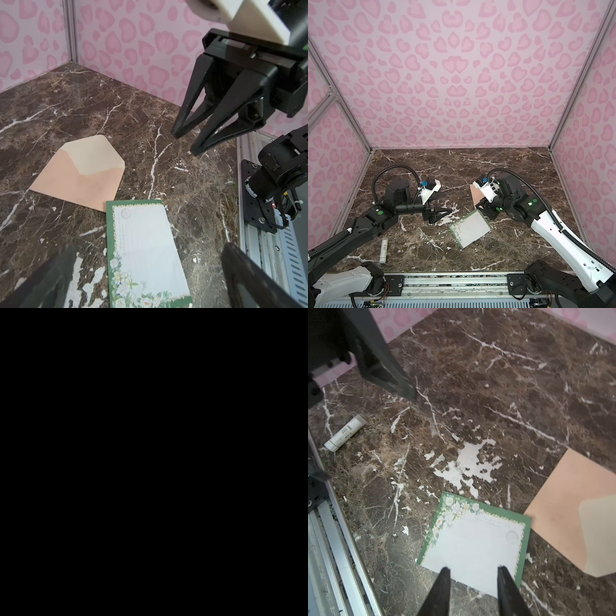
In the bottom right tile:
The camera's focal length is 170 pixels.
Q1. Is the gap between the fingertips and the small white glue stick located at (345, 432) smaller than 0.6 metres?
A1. Yes.

